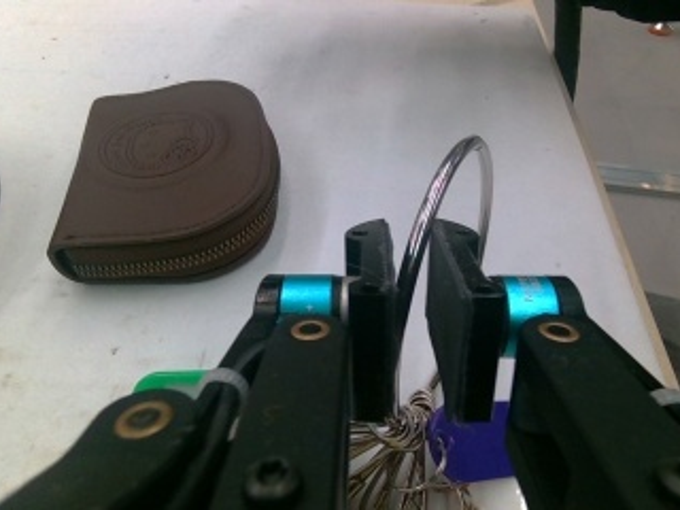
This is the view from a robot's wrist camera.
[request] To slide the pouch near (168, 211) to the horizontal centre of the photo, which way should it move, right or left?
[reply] right
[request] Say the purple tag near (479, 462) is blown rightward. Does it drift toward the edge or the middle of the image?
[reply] the edge
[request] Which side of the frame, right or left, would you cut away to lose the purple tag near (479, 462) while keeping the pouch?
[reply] right
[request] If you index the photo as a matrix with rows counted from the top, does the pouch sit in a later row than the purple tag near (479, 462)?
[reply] no
